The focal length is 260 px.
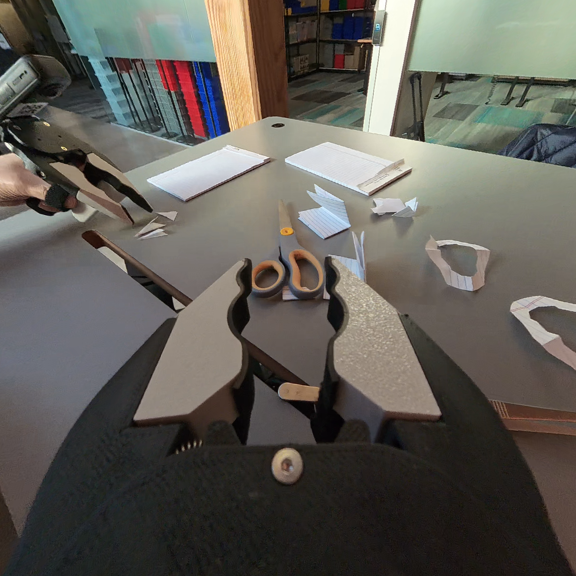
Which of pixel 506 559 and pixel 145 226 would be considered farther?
pixel 145 226

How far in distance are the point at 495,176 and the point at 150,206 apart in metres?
0.56

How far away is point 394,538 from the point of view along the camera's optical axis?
0.04m

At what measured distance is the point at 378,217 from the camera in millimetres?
374

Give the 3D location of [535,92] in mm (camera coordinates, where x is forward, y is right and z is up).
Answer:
(4205, 4074, 3219)

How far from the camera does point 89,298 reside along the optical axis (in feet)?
0.97

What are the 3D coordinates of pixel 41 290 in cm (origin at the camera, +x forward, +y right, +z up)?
(30.9, -28.4, -0.2)

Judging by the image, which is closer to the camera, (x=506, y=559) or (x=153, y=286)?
(x=506, y=559)

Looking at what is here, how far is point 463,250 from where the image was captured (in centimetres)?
31.4

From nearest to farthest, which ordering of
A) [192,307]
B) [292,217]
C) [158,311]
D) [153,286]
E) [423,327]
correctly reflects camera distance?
[192,307], [423,327], [158,311], [153,286], [292,217]

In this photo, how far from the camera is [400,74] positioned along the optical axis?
163.6 cm

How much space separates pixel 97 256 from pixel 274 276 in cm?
23.8

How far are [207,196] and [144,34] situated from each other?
12.675 feet

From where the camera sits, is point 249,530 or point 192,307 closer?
point 249,530

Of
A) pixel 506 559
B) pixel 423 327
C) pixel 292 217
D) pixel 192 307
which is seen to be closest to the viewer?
pixel 506 559

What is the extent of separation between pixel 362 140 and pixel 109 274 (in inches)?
22.09

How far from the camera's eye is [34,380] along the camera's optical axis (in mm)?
233

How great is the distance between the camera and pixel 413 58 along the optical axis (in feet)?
5.25

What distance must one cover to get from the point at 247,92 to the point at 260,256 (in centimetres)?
81.7

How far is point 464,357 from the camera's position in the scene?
0.22 metres

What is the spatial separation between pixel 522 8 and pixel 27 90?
206.5 centimetres

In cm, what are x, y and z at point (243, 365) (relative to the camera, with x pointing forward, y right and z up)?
(7.6, -1.3, -2.2)

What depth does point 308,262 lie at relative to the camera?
1.039 feet
